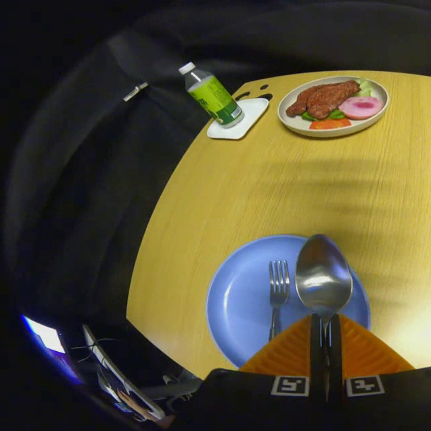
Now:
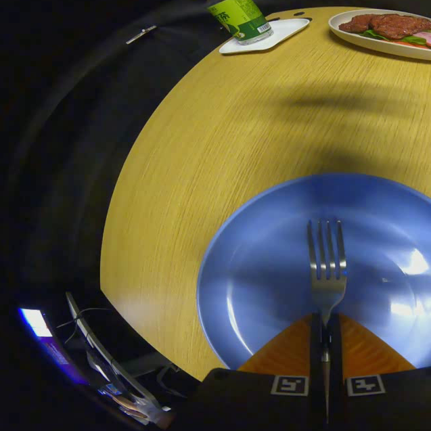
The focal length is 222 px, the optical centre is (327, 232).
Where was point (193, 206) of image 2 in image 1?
[203, 258]
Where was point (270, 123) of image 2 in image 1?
[245, 204]
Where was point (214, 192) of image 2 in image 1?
[215, 249]
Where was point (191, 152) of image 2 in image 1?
[198, 223]
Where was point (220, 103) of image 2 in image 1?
[212, 187]
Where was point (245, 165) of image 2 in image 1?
[232, 232]
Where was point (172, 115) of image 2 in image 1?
[179, 192]
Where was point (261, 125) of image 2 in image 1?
[240, 206]
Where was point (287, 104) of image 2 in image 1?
[254, 190]
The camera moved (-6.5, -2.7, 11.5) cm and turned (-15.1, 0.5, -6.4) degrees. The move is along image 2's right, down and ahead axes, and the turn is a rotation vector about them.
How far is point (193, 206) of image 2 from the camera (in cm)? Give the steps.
Match in image 1: (203, 258)
Lens distortion: too large to triangulate
Depth ≈ 18.5 cm
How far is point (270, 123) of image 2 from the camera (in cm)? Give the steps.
Match in image 1: (245, 204)
Lens distortion: too large to triangulate
Depth ≈ 18.0 cm
